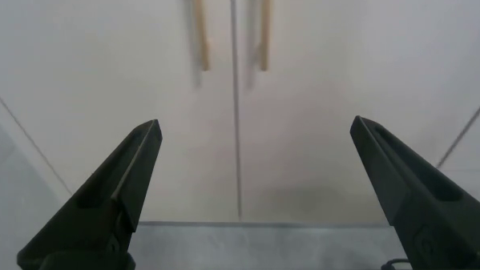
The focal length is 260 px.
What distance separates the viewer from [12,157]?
53.0 cm

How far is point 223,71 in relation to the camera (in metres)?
0.395

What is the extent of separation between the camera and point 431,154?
512 mm

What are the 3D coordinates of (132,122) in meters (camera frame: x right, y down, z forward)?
(-0.193, -0.023, 0.466)

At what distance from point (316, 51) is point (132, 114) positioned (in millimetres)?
316

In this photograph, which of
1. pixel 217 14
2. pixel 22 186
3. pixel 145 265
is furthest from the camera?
pixel 145 265

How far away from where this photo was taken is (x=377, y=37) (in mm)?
356

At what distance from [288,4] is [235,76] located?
0.403 feet

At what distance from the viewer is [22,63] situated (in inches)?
15.38

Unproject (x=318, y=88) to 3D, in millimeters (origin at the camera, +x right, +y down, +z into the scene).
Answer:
(121, -73, 413)

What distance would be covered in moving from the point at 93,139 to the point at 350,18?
48.0cm

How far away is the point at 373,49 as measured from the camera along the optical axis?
1.209ft

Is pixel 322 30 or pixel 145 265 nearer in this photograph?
pixel 322 30

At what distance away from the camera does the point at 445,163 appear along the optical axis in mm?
530

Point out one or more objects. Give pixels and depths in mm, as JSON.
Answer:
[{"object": "cabinet doors", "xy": [319, 151], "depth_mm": 511}]

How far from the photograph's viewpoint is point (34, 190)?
1.934ft

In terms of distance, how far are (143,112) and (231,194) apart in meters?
0.286

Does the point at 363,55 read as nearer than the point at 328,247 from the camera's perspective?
Yes
